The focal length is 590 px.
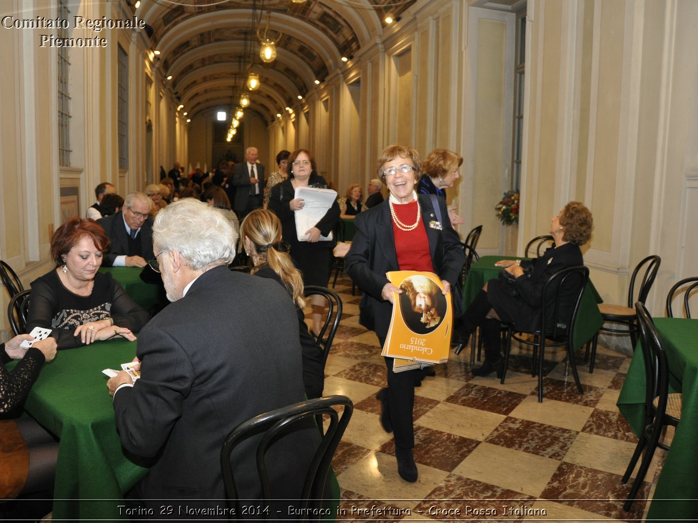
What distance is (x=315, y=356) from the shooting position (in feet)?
8.54

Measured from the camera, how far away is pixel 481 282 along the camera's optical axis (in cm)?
474

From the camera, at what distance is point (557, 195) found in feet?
19.4

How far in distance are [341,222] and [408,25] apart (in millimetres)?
4191

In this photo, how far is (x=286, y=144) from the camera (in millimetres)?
25559

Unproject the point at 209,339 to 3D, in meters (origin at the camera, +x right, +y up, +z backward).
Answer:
(-0.33, -0.19, -1.40)

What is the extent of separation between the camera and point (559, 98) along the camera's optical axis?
233 inches

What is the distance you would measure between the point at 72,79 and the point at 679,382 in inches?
258

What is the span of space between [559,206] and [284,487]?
197 inches

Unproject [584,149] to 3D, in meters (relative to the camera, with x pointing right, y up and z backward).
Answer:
(2.24, 1.07, -5.64)

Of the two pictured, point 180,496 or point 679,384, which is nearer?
point 180,496

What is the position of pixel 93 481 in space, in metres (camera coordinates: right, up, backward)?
(-0.72, -0.62, -1.63)

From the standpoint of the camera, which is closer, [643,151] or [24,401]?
[24,401]

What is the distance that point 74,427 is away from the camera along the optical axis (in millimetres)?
1645

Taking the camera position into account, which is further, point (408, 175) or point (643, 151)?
point (643, 151)

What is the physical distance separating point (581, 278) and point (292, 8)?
36.8ft

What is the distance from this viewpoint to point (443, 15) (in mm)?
8660

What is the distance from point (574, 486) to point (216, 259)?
2134 millimetres

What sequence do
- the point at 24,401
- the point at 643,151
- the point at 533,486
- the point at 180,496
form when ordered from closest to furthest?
the point at 180,496
the point at 24,401
the point at 533,486
the point at 643,151

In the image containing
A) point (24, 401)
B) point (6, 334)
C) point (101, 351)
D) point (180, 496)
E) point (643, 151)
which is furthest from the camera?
point (643, 151)

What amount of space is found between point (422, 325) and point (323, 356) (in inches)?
18.4

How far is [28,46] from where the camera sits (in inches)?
177

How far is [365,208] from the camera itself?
10.0 m
